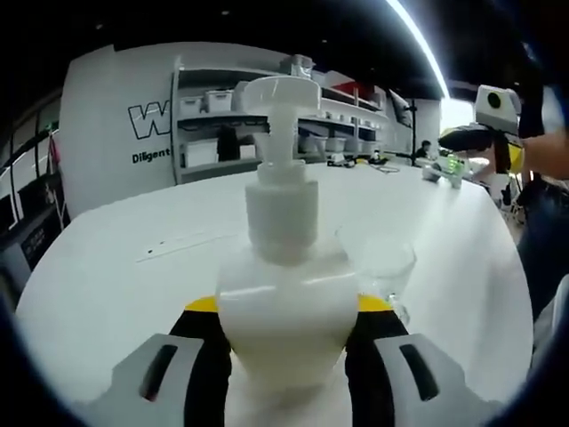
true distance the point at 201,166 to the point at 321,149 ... 1.64 meters
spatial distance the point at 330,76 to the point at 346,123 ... 1.19 meters
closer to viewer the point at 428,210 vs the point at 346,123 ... the point at 428,210
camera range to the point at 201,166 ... 2.00 meters
